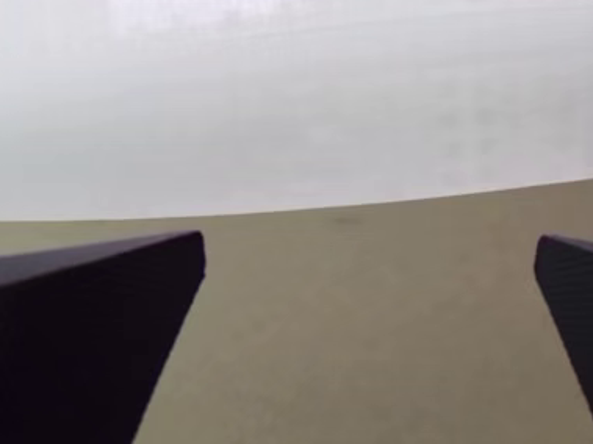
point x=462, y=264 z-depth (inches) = 16.3
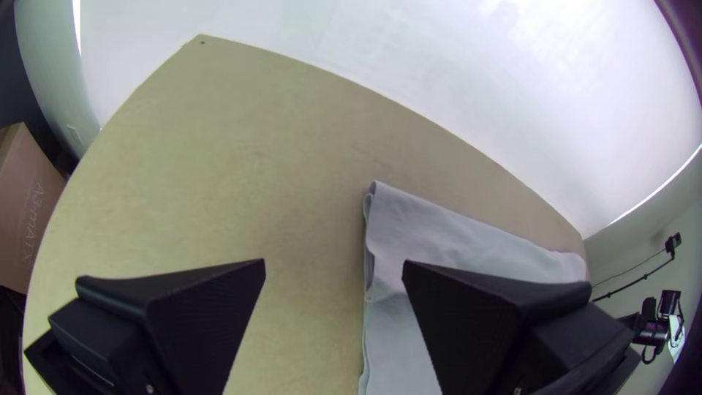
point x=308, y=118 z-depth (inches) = 11.2
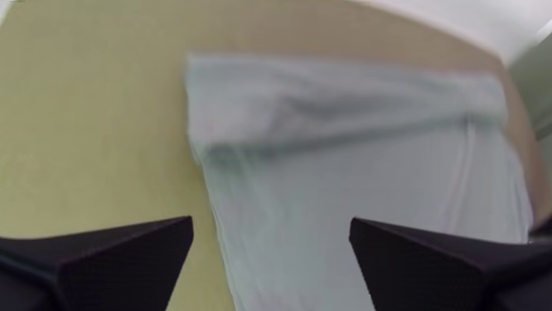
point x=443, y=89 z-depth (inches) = 17.7
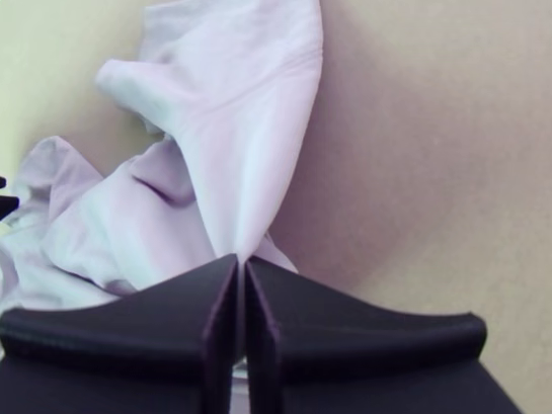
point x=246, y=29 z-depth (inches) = 8.4
